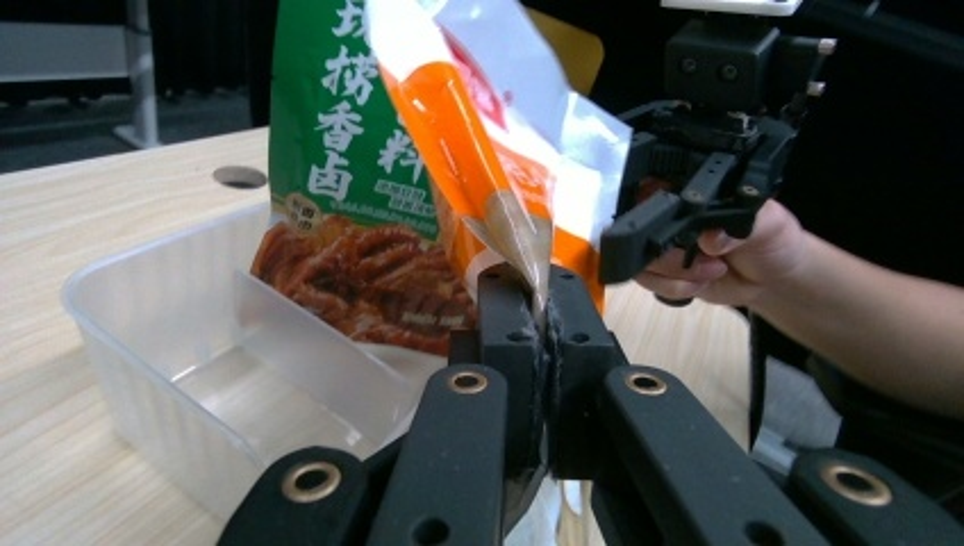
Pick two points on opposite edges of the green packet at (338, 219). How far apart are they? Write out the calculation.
Physical size ≈ 18.0 cm
Opposite edges: (275, 43), (382, 343)
Size in the image = √((382 - 275)² + (343 - 43)²) = 319 px
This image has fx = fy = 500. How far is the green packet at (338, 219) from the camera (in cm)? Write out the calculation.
Distance from the camera = focal length · physical size / size in the image = 500 · 18.0 / 319 = 28.2 cm
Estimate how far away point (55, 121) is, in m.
1.69
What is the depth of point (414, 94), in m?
0.10
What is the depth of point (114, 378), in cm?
20.9
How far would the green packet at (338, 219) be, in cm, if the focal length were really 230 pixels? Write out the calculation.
Distance from the camera = focal length · physical size / size in the image = 230 · 18.0 / 319 = 13.0 cm
